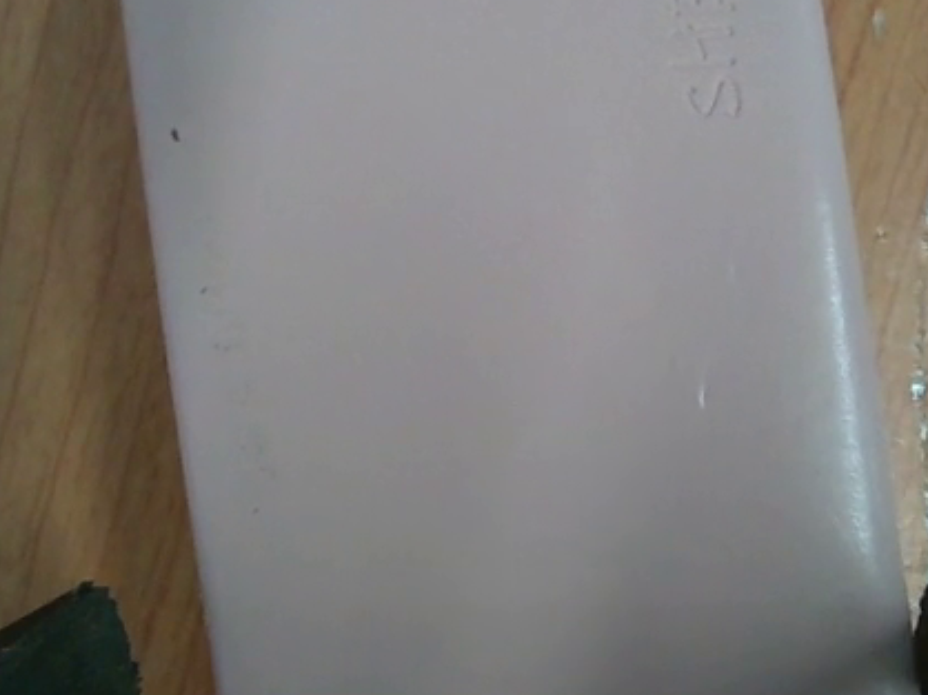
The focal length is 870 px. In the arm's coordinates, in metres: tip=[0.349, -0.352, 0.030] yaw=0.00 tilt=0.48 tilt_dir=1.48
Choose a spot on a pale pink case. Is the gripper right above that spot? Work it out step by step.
Pale pink case: pixel (520, 347)
Spot straight below the gripper: (517, 640)
Offset right in the picture ≈ 0.000 m
Offset up in the picture ≈ 0.032 m
Picture right, in the arm's axes = (cos(yaw), sin(yaw)) = (cos(0.00), sin(0.00)) = (1.000, 0.000)
Picture up, in the arm's axes = (-sin(yaw), cos(yaw)) = (0.000, 1.000)
Move = offset right × picture right + offset up × picture up = 0.000 × (1.000, 0.000) + 0.032 × (0.000, 1.000) = (0.000, 0.032) m
Goal = tip + move = (0.349, -0.352) + (0.000, 0.032) = (0.349, -0.320) m
Distance to move = √(0.000² + 0.032²) = 0.032 m
Lined up (within 0.02 m)? 0.032 ≥ 0.02, so no
